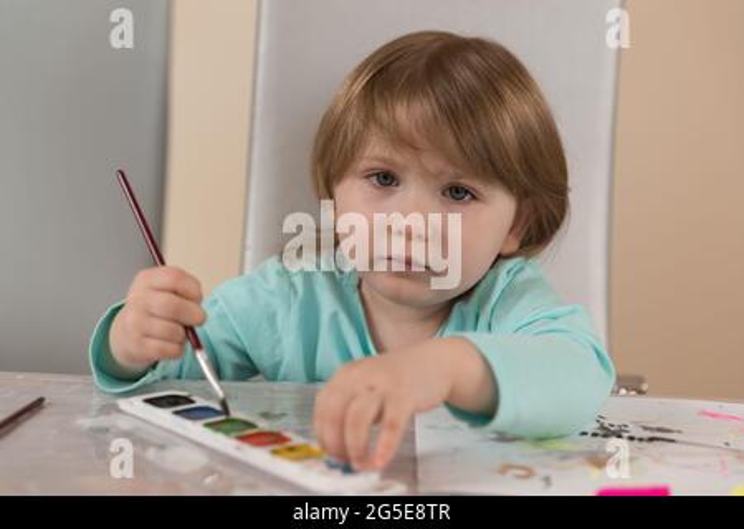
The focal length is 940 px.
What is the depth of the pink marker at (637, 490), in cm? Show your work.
Edges: (597, 491), (670, 490)
Physical size across the view ≈ 3.9 cm
Size in pixels = √((670 − 597)² + (491 − 490)²) = 73 px
Distance from the camera = focal length × physical size / size in pixels = 940 × 3.9 / 73 = 50.2 cm
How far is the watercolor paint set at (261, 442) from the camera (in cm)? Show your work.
Edges: (117, 401), (405, 489)
Physical size across the view ≈ 16.9 cm
Size in pixels = √((405 − 117)² + (489 − 401)²) = 301 px
Distance from the camera = focal length × physical size / size in pixels = 940 × 16.9 / 301 = 52.8 cm
